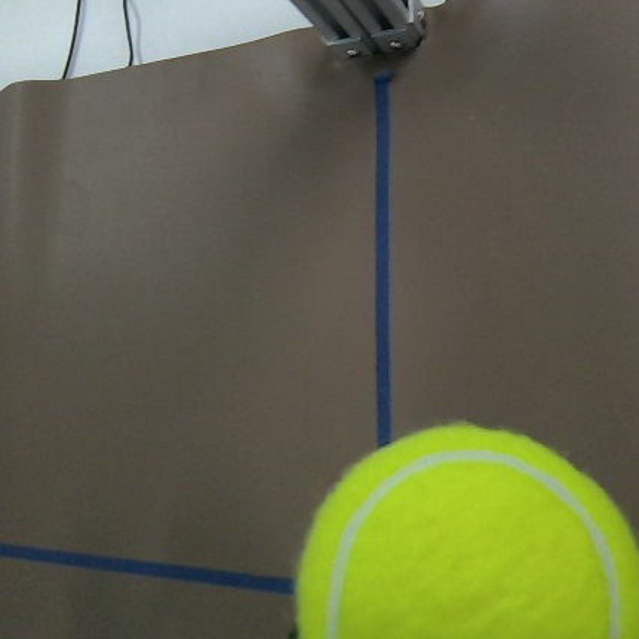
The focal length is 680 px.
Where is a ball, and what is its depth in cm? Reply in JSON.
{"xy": [463, 531], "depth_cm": 11.2}
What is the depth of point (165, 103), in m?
0.555
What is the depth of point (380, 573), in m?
0.112
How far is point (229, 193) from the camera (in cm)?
51.9
